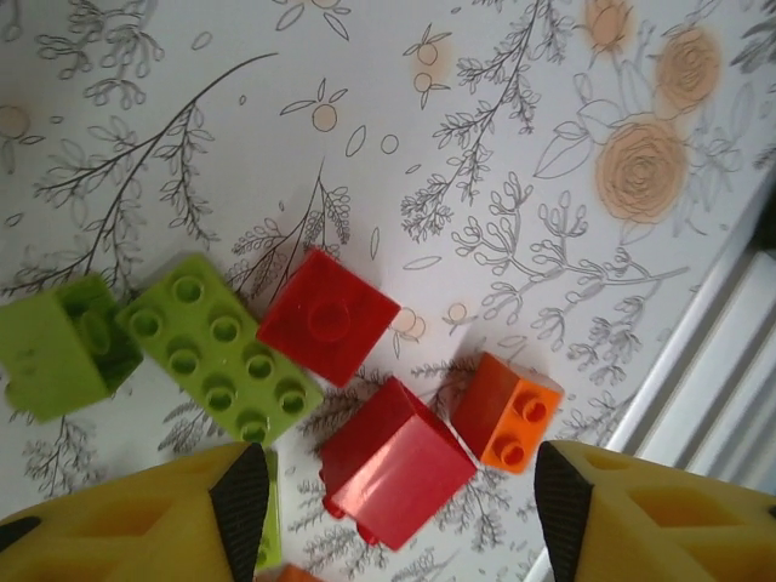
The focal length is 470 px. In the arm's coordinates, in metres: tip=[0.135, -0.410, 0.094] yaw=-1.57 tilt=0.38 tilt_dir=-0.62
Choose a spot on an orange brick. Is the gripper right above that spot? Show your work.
Orange brick: pixel (509, 410)
Going straight down, the gripper lands at: (360, 379)
Offset right in the picture: about 0.048 m
Offset up in the picture: about -0.014 m
Picture right, in the arm's axes = (cos(yaw), sin(yaw)) = (cos(-1.57), sin(-1.57)) = (0.001, -1.000)
Picture up, in the arm's axes = (-sin(yaw), cos(yaw)) = (1.000, 0.001)
Move = offset right * picture right + offset up * picture up = 0.048 * (0.001, -1.000) + (-0.014) * (1.000, 0.001) = (-0.014, -0.048) m
Target = tip + move = (0.135, -0.410) + (-0.014, -0.048) = (0.121, -0.458) m
Length of the move = sqrt((-0.014)^2 + (-0.048)^2) = 0.050 m
Lined up (within 0.02 m)? 0.050 >= 0.02, so no
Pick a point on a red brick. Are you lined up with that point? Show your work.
Red brick: pixel (400, 467)
Going straight down, the gripper lands at: (360, 379)
Offset right in the picture: about 0.010 m
Offset up in the picture: about -0.027 m
Picture right, in the arm's axes = (cos(yaw), sin(yaw)) = (cos(-1.57), sin(-1.57)) = (0.001, -1.000)
Picture up, in the arm's axes = (-sin(yaw), cos(yaw)) = (1.000, 0.001)
Move = offset right * picture right + offset up * picture up = 0.010 * (0.001, -1.000) + (-0.027) * (1.000, 0.001) = (-0.027, -0.010) m
Target = tip + move = (0.135, -0.410) + (-0.027, -0.010) = (0.108, -0.420) m
Length of the move = sqrt((-0.027)^2 + (-0.010)^2) = 0.029 m
Lined up (within 0.02 m)? 0.029 >= 0.02, so no
